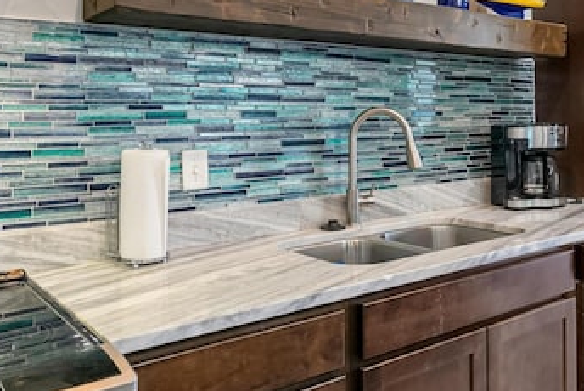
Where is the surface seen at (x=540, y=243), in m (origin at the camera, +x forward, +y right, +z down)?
(1.80, 0.74, 0.14)

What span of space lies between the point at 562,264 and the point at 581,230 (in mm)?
159

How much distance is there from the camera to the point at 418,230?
2201mm

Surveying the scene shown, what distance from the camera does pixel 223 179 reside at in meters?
1.91

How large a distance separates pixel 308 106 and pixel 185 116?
0.43 m

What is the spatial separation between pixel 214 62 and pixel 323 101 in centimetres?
42

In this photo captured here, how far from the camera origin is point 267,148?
1982 millimetres

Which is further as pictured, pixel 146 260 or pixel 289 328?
pixel 146 260

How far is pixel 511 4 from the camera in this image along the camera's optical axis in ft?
7.61

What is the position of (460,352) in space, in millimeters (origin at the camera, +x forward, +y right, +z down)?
(1638, 444, 408)

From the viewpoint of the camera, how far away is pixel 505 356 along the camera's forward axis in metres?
1.74

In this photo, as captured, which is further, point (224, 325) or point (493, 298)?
point (493, 298)

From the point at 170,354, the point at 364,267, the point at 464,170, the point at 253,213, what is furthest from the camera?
the point at 464,170

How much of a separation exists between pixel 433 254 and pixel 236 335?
0.66m

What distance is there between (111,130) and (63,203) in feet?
0.72

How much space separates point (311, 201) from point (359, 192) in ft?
0.69

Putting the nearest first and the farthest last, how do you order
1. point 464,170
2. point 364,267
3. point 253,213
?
1. point 364,267
2. point 253,213
3. point 464,170

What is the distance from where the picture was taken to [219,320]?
4.09 feet

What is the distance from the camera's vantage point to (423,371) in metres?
1.56

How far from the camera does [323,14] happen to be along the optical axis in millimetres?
1770

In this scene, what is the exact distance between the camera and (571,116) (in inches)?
101

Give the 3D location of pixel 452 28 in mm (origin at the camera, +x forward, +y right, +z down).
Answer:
(2059, 553, -576)

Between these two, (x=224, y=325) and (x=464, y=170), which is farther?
(x=464, y=170)
